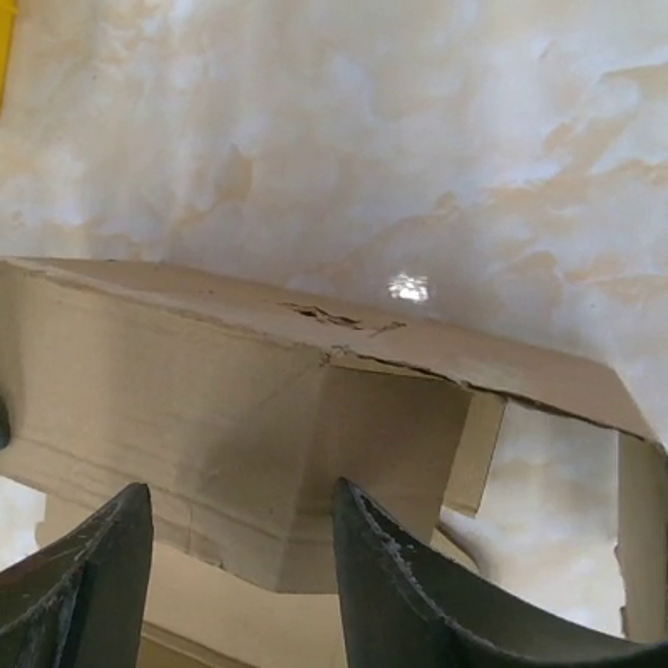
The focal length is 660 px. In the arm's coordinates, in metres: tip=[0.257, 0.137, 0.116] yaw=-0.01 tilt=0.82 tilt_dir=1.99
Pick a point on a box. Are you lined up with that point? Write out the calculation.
Box: pixel (235, 394)
Going straight down, the gripper lands at: (244, 495)
Error right in the image ≈ -0.002 m
Error up in the image ≈ 0.023 m
Image right, in the arm's axes = (cos(yaw), sin(yaw)) = (cos(-0.01), sin(-0.01)) = (1.000, -0.010)
Image up, in the arm's axes = (-sin(yaw), cos(yaw)) = (0.010, 1.000)
Move = error right × image right + error up × image up = -0.002 × (1.000, -0.010) + 0.023 × (0.010, 1.000) = (-0.002, 0.023) m
Target = tip + move = (0.257, 0.137) + (-0.002, 0.023) = (0.255, 0.160) m
Distance to move = √((-0.002)² + 0.023²) = 0.023 m
Lined up (within 0.02 m)? 0.023 ≥ 0.02, so no
